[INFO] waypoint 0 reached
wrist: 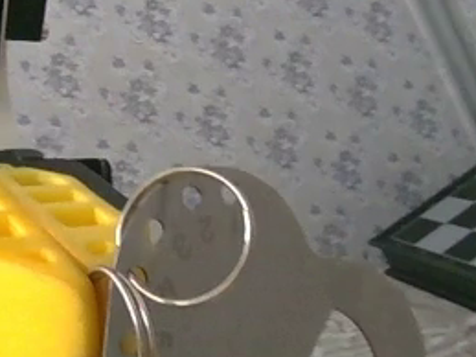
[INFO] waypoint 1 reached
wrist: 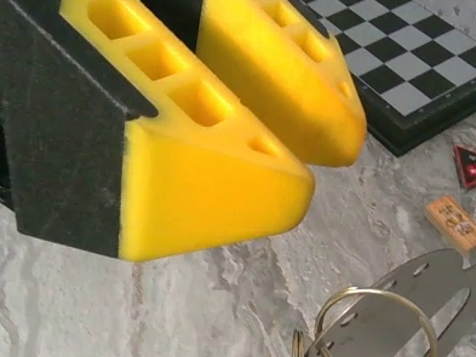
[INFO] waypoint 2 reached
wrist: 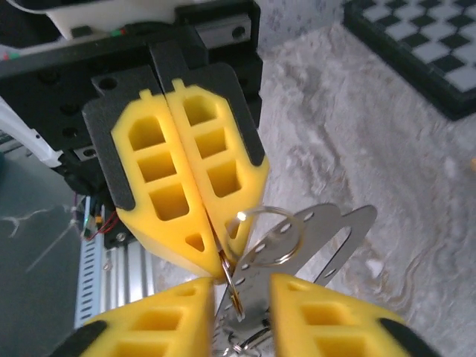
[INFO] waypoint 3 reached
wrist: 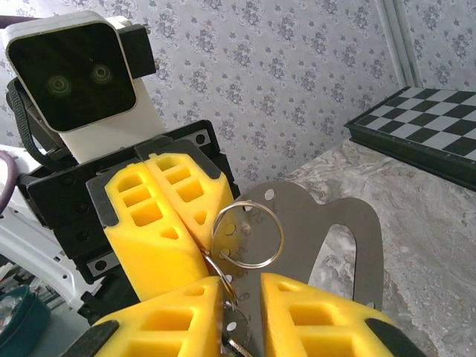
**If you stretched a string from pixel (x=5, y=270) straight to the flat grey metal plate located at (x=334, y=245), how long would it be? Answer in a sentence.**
distance from pixel (x=5, y=270) to the flat grey metal plate located at (x=334, y=245) is roughly 1.30 m

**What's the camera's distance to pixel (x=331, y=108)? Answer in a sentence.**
The distance between the lens and pixel (x=331, y=108) is 0.74 m.

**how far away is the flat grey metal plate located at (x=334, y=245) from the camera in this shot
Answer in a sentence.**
Relative to the camera, the flat grey metal plate located at (x=334, y=245) sits at a depth of 0.46 m.

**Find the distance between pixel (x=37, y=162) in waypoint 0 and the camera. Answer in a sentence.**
Pixel (x=37, y=162) in waypoint 0 lies at roughly 0.18 m from the camera.

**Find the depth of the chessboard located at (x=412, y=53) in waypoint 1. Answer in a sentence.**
The z-distance from the camera to the chessboard located at (x=412, y=53) in waypoint 1 is 0.56 m.

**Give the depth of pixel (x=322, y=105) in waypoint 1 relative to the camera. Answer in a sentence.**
Looking through the camera, pixel (x=322, y=105) in waypoint 1 is about 0.12 m away.

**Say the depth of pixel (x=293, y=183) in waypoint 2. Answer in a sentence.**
Along the camera's viewing axis, pixel (x=293, y=183) in waypoint 2 is 0.45 m out.

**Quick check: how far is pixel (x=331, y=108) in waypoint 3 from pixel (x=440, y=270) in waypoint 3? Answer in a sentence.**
The segment joining pixel (x=331, y=108) in waypoint 3 and pixel (x=440, y=270) in waypoint 3 has a length of 0.49 m.

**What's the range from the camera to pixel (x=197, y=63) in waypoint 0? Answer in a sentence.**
The estimated depth of pixel (x=197, y=63) in waypoint 0 from the camera is 0.78 m.

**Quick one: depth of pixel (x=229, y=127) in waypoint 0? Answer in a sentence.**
The depth at pixel (x=229, y=127) in waypoint 0 is 0.80 m.

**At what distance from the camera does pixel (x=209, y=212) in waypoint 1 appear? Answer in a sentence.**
The z-distance from the camera to pixel (x=209, y=212) in waypoint 1 is 0.09 m.

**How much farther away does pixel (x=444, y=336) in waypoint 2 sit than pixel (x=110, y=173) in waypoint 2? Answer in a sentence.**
Subtracting the depth of pixel (x=110, y=173) in waypoint 2 from that of pixel (x=444, y=336) in waypoint 2 gives 0.21 m.

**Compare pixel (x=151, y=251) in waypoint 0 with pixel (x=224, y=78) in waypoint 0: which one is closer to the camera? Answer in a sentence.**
Of pixel (x=151, y=251) in waypoint 0 and pixel (x=224, y=78) in waypoint 0, the lower depth value goes to pixel (x=151, y=251) in waypoint 0.

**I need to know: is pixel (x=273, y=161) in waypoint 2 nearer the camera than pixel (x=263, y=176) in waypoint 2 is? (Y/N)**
N

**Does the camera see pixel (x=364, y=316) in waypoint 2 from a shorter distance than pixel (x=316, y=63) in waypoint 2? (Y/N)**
Y

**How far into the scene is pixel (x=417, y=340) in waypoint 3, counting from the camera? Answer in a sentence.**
Looking through the camera, pixel (x=417, y=340) in waypoint 3 is about 0.30 m away.

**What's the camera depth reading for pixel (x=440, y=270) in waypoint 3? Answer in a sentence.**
Relative to the camera, pixel (x=440, y=270) in waypoint 3 sits at a depth of 0.34 m.

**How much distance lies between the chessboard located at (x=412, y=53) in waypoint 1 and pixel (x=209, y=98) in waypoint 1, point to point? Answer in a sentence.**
distance from the chessboard located at (x=412, y=53) in waypoint 1 to pixel (x=209, y=98) in waypoint 1 is roughly 0.53 m

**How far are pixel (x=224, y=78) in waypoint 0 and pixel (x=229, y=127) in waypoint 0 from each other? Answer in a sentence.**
From pixel (x=224, y=78) in waypoint 0 to pixel (x=229, y=127) in waypoint 0 it is 0.05 m.

